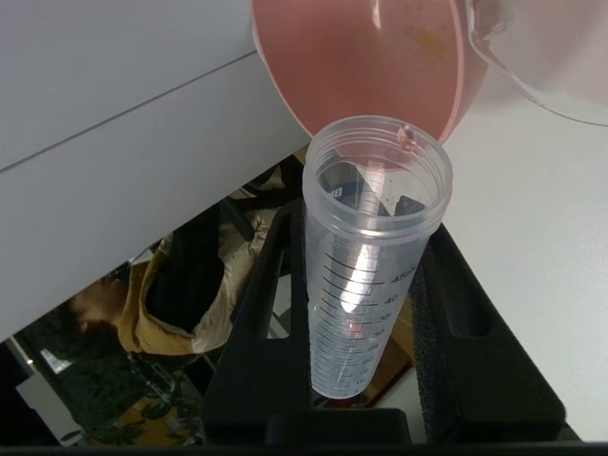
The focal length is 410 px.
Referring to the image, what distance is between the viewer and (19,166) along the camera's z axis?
13.35 inches

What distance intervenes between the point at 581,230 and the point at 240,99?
0.393 metres

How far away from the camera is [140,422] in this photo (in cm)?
287.4

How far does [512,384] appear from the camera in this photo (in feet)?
0.221

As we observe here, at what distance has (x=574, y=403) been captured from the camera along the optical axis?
0.349 m

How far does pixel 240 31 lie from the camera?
1.286 feet

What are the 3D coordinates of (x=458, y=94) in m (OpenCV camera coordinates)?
(0.067, -0.057, 0.171)

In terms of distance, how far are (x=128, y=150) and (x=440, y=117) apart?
325 mm

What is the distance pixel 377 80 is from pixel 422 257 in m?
0.208

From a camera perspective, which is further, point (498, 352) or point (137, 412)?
point (137, 412)

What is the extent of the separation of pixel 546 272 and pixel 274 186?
81.4 cm

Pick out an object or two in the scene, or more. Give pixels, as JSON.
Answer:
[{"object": "clear graduated tube", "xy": [357, 297]}]

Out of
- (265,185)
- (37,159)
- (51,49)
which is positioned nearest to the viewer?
(51,49)

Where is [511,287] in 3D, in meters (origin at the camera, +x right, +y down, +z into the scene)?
(0.172, 0.049, 0.331)

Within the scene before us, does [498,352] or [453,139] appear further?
[453,139]

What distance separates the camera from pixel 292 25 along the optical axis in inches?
10.48

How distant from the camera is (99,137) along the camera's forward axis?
0.377m

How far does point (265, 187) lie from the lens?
1.040 m
